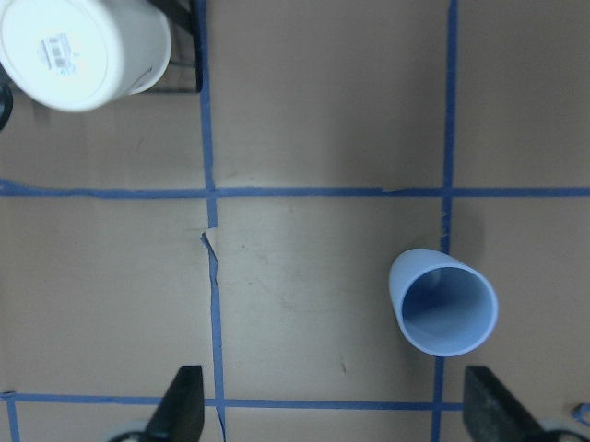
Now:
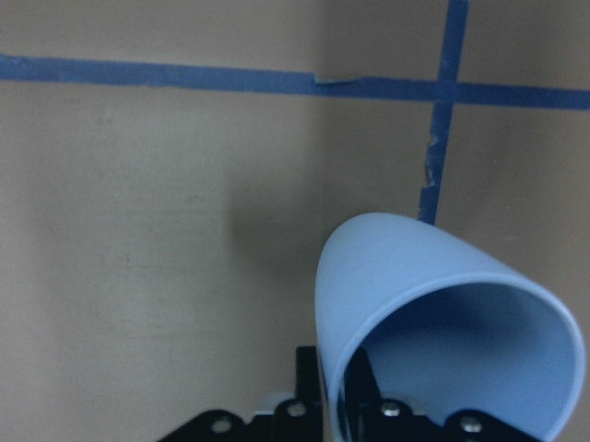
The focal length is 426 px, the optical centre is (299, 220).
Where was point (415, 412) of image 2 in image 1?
on the gripper
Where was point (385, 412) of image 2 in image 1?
on the gripper
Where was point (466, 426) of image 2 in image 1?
on the gripper
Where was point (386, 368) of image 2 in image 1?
on the gripper
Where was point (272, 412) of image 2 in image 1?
on the gripper
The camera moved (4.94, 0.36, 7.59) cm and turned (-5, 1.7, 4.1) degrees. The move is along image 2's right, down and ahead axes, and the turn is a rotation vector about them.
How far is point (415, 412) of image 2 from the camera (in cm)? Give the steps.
In image 1: it moves with the camera, so can't triangulate
Depth by eye ~ 11.3 cm
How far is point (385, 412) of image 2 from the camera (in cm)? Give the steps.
In image 1: it moves with the camera, so can't triangulate
Depth by eye ~ 11.5 cm
